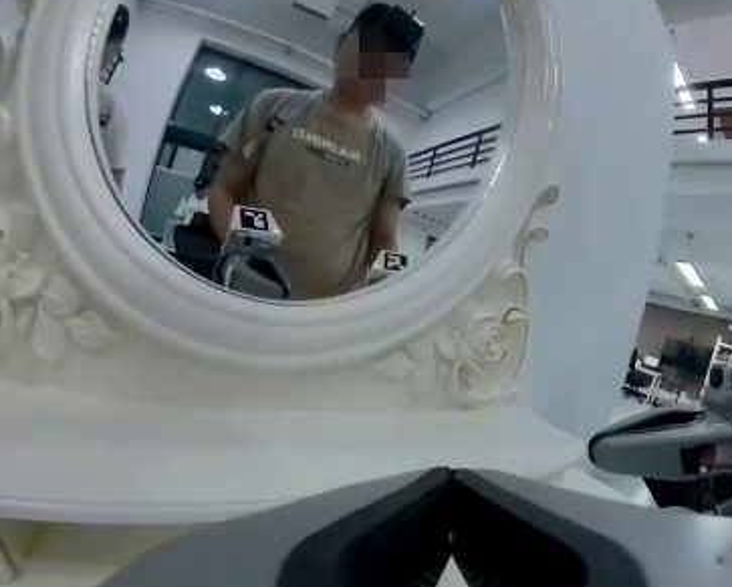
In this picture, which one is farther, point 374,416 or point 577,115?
point 577,115

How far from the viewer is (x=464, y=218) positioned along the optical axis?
0.34 metres

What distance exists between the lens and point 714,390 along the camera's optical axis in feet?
0.41

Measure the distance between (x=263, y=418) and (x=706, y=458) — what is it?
0.35 meters

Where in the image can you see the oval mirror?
(291,113)

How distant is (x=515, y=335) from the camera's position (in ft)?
1.23

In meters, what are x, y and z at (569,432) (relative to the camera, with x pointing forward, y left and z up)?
(0.536, -0.447, -0.317)

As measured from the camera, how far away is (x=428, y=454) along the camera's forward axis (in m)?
0.25

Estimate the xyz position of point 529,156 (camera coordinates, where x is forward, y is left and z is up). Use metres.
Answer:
(0.340, -0.200, 0.185)

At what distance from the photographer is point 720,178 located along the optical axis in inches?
56.86

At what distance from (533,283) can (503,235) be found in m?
0.11

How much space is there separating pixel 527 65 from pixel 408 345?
413 mm

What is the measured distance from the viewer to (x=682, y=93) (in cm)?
183.0

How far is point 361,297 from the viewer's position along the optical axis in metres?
0.29

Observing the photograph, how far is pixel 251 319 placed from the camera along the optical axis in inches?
9.83

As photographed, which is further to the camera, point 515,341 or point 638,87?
point 638,87

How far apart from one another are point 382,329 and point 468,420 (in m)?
0.17

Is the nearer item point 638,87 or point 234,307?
point 234,307
